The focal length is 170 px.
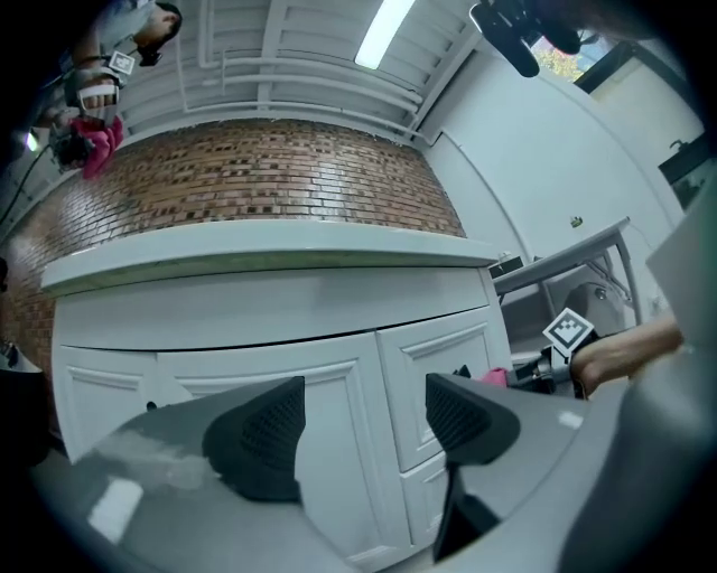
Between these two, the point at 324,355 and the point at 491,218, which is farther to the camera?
the point at 491,218

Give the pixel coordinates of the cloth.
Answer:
(493, 378)

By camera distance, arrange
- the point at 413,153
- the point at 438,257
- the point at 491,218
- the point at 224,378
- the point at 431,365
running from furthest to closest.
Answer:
the point at 413,153, the point at 491,218, the point at 438,257, the point at 431,365, the point at 224,378

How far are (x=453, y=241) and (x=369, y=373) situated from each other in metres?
0.266

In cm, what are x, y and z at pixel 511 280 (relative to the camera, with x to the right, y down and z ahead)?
(68.7, -3.9, 62.9)

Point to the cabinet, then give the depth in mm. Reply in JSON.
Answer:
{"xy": [269, 351], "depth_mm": 175}

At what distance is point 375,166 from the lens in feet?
3.876

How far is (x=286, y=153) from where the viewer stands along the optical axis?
920 millimetres

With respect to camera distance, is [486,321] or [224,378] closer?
[224,378]

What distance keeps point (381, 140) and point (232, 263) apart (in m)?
1.951

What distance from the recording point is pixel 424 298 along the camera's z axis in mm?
270

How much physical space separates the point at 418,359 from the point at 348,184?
112.6 centimetres

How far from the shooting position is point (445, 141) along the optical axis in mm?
1296

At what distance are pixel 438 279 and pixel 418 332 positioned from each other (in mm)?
114

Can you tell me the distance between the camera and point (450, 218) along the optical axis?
1.312m

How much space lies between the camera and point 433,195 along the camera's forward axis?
1329 mm

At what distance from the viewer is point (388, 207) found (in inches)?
41.66

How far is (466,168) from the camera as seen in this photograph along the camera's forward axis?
1.192m

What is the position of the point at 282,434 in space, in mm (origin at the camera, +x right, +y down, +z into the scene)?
(-36, 67, 59)
